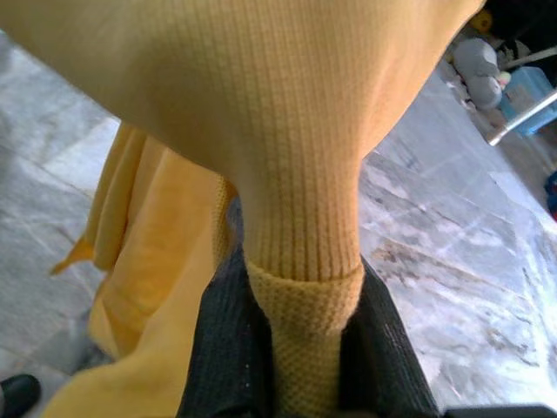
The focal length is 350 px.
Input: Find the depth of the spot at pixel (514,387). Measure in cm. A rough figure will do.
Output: Maybe 112 centimetres.
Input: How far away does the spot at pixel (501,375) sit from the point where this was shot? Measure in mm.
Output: About 1112 millimetres from the camera.
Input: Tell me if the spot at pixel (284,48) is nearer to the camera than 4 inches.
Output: Yes.
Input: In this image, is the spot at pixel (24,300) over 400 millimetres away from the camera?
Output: Yes.
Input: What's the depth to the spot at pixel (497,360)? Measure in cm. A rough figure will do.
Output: The spot at pixel (497,360) sits about 113 centimetres away.
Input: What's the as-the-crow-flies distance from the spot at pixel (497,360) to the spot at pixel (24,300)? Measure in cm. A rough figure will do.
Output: Roughly 131 centimetres in a straight line.
